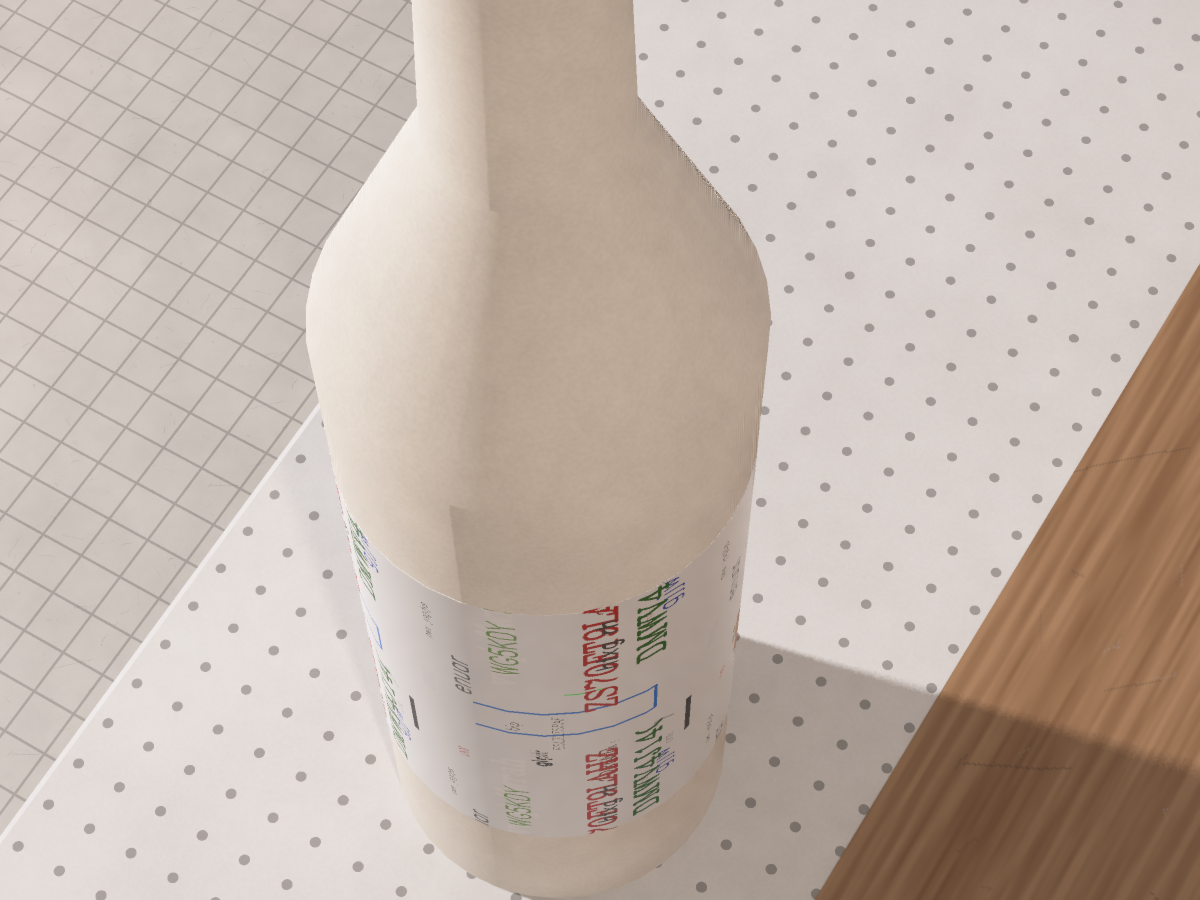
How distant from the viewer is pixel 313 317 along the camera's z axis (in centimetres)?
38.7

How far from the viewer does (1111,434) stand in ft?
1.946

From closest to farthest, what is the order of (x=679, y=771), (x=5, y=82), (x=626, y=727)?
(x=626, y=727), (x=679, y=771), (x=5, y=82)

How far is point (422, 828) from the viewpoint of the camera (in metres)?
0.544

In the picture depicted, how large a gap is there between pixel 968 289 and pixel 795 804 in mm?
147

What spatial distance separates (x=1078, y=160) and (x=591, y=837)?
24.0 centimetres

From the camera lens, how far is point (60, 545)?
145.0 centimetres

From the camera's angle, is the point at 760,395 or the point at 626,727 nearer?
the point at 760,395

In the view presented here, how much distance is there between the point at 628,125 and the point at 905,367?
276 millimetres

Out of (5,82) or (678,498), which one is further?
(5,82)

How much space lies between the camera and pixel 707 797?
538mm

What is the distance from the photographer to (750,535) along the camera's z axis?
0.581 m

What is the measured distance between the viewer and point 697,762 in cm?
50.5

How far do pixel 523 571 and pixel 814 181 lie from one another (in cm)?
26.5

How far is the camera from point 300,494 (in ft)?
1.924

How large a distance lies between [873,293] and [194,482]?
91.6cm

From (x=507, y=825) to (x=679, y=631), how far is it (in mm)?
88

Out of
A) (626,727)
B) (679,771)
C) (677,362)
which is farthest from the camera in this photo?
(679,771)

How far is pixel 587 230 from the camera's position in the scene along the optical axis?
344mm

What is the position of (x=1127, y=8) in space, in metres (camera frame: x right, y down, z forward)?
(0.144, -0.121, 0.658)

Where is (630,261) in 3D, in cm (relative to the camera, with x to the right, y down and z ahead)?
(0.4, -2.8, 35.1)

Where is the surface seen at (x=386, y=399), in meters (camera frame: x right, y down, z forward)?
(-0.033, -0.008, 0.371)
